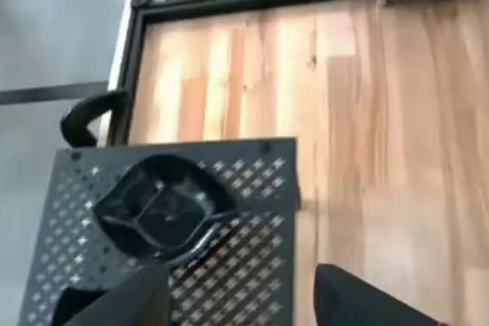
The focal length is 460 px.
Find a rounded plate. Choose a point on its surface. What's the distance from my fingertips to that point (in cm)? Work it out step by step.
Where the fingertips would meet: pixel (250, 287), depth ≈ 11.0 cm
Rounded plate: pixel (163, 207), depth ≈ 34.0 cm
Forward = object depth − fingertip depth = 34.0 − 11.0 = 23.0 cm
Right of the fingertips ≈ -4.3 cm
Down from the fingertips ≈ -1.9 cm
Straight-line distance = √(forward² + right² + down²) = √(23.0² + (-4.3)² + (-1.9)²) = 23.5 cm
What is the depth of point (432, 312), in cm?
41.3
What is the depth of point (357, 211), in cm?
46.5
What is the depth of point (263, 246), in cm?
33.4
